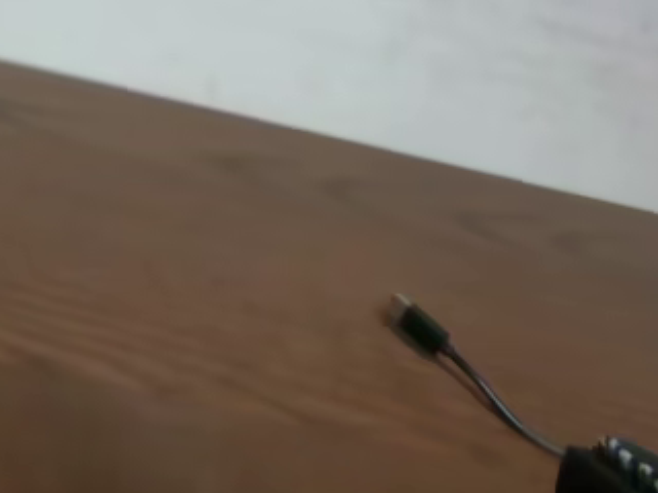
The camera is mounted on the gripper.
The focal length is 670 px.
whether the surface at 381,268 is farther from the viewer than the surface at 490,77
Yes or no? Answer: No
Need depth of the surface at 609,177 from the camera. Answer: ~64.8 centimetres
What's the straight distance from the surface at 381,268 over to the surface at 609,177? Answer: ~30.7 centimetres
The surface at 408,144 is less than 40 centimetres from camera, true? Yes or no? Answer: No
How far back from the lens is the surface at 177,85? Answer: ~58.9 centimetres
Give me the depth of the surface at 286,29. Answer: ~56.6 centimetres
